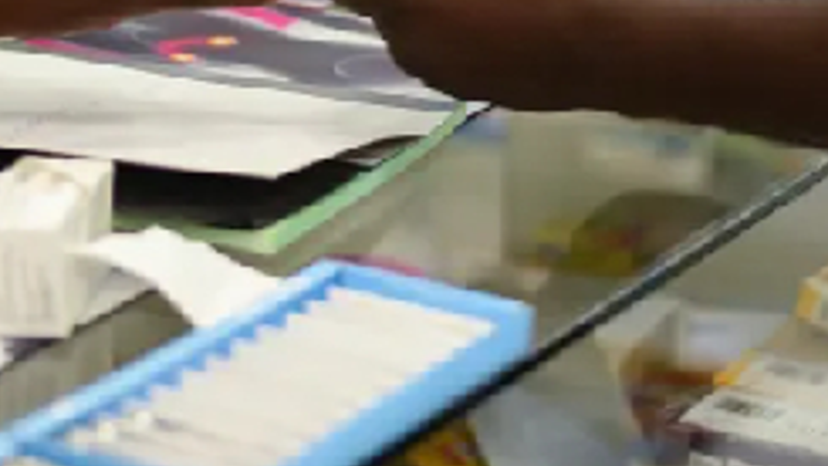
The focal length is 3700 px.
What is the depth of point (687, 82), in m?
1.323
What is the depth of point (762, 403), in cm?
163.4
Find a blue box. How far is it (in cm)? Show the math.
Position in the image: (343, 440)
Edges: (18, 440), (525, 339)
Apparent size = sqrt((525 - 18)^2 + (440 - 339)^2) = 517 px
True size: about 17.8 cm
Distance from the camera = focal length * true size / apparent size = 3700 * 17.8 / 517 = 127.4 cm
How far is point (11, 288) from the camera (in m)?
1.342
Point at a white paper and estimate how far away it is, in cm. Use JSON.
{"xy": [119, 116], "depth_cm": 152.9}
